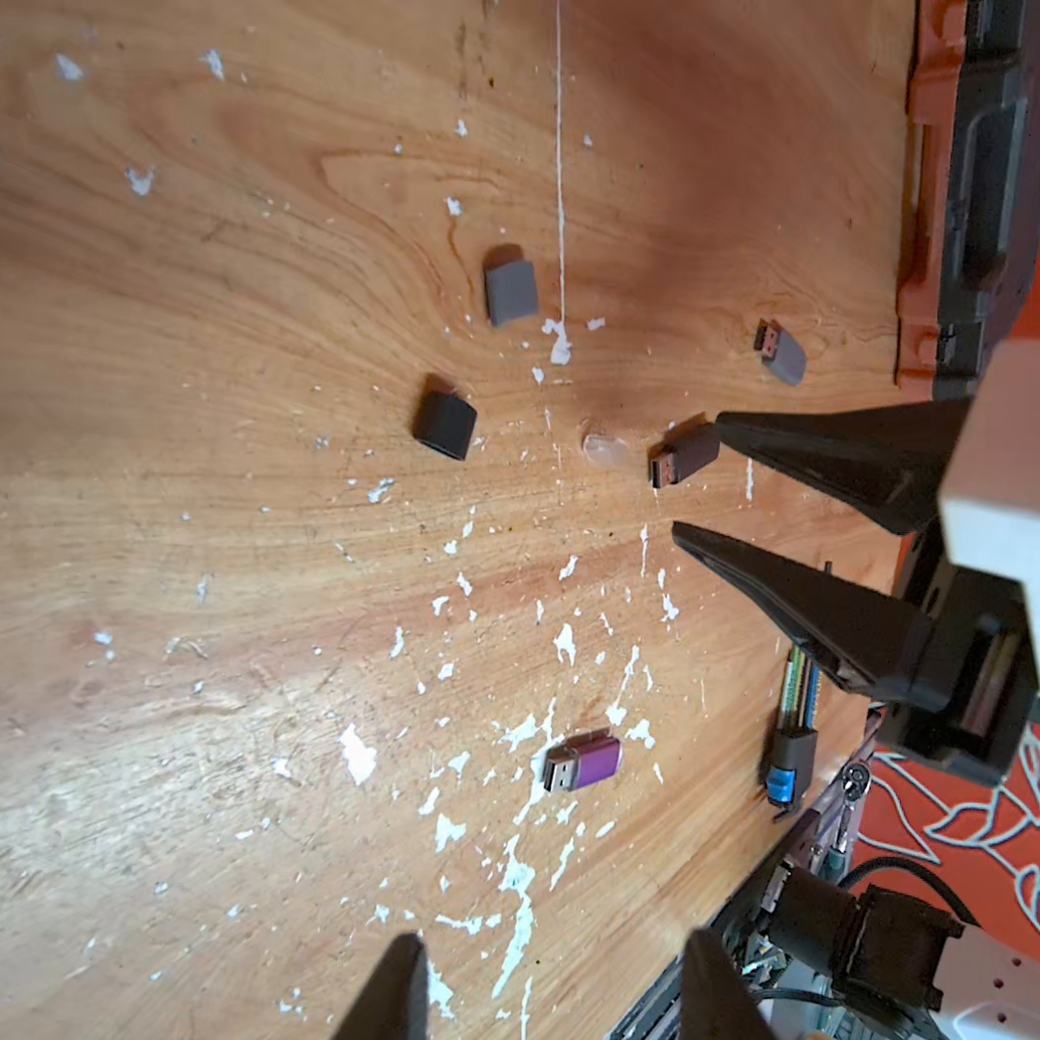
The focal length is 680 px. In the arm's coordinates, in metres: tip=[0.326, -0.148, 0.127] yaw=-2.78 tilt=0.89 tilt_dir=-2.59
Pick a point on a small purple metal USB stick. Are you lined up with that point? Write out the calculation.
Small purple metal USB stick: at (581, 760)
Where the gripper would land, going straight down: (199, 714)
Error right in the image ≈ 0.142 m
Error up in the image ≈ -0.078 m
Image right, in the arm's axes = (cos(yaw), sin(yaw)) = (cos(-2.78), sin(-2.78)) = (-0.935, -0.354)
Image up, in the arm's axes = (-sin(yaw), cos(yaw)) = (0.354, -0.935)
Move = error right * image right + error up * image up = 0.142 * (-0.935, -0.354) + (-0.078) * (0.354, -0.935) = (-0.160, 0.023) m
Goal = tip + move = (0.326, -0.148) + (-0.160, 0.023) = (0.166, -0.125) m
Length of the move = sqrt((-0.160)^2 + 0.023^2) = 0.162 m
Lined up (within 0.02 m)? 0.162 >= 0.02, so no
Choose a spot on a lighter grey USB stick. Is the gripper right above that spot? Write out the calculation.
Lighter grey USB stick: at (780, 353)
Where the gripper would land, going straight down: (199, 714)
Error right in the image ≈ 0.298 m
Error up in the image ≈ 0.073 m
Image right, in the arm's axes = (cos(yaw), sin(yaw)) = (cos(-2.78), sin(-2.78)) = (-0.935, -0.354)
Image up, in the arm's axes = (-sin(yaw), cos(yaw)) = (0.354, -0.935)
Move = error right * image right + error up * image up = 0.298 * (-0.935, -0.354) + 0.073 * (0.354, -0.935) = (-0.253, -0.174) m
Goal = tip + move = (0.326, -0.148) + (-0.253, -0.174) = (0.073, -0.322) m
Length of the move = sqrt((-0.253)^2 + (-0.174)^2) = 0.307 m
Lined up (within 0.02 m)? 0.307 >= 0.02, so no
